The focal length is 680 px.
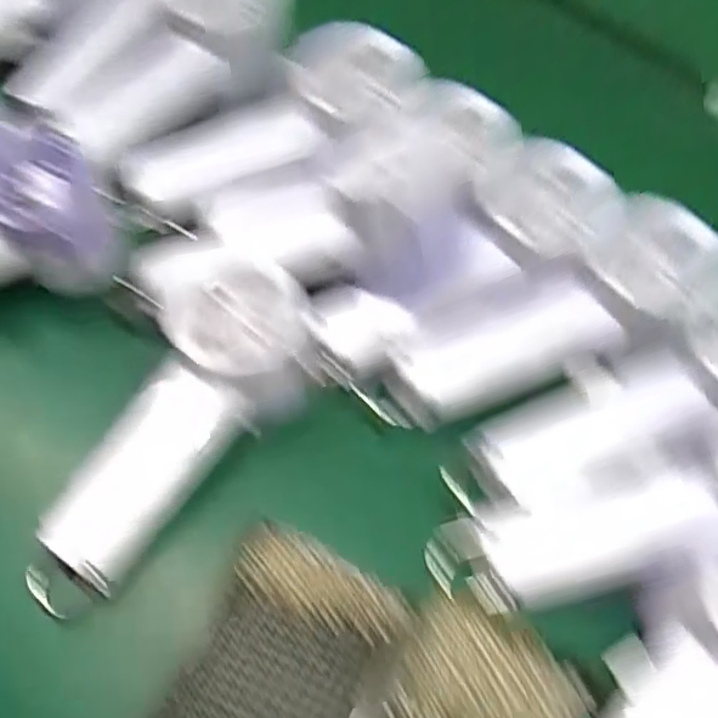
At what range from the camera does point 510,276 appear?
0.402 metres

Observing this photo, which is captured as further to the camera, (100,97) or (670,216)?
(100,97)

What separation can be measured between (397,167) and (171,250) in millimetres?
132

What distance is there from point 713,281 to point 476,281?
0.378ft

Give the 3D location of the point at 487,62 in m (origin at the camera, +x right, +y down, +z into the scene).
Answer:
(0.129, -0.303, 0.837)

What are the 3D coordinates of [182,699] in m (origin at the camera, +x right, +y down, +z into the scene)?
(-0.080, 0.153, 0.275)

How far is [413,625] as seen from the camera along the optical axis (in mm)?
311

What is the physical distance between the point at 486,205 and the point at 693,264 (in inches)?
4.26

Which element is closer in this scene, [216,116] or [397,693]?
[397,693]

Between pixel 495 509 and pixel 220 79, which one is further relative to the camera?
pixel 220 79

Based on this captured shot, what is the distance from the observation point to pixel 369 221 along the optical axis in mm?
355

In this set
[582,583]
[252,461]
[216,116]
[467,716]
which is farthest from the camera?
[216,116]

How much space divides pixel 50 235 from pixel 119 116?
145 mm

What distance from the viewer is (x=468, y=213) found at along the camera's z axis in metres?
0.397

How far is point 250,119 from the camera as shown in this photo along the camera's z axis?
0.453 metres

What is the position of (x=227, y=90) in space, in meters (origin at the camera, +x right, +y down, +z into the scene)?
(-0.086, -0.161, 0.464)

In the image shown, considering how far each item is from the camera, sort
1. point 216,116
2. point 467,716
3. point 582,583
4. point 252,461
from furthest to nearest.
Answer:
point 216,116, point 252,461, point 582,583, point 467,716

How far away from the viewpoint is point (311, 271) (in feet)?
1.226

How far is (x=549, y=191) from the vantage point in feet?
1.338

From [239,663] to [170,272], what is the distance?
8.43 inches

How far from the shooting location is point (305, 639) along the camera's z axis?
30.0 cm

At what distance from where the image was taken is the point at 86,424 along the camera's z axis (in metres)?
0.390

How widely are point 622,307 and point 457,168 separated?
0.376 ft
